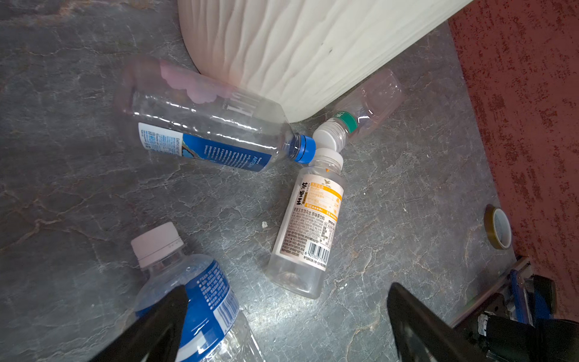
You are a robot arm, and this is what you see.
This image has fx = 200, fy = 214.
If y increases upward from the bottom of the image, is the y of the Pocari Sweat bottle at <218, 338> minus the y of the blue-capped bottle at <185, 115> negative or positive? negative
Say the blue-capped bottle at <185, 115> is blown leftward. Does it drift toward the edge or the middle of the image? the edge
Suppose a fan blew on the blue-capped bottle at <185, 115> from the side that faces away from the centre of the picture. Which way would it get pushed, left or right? right
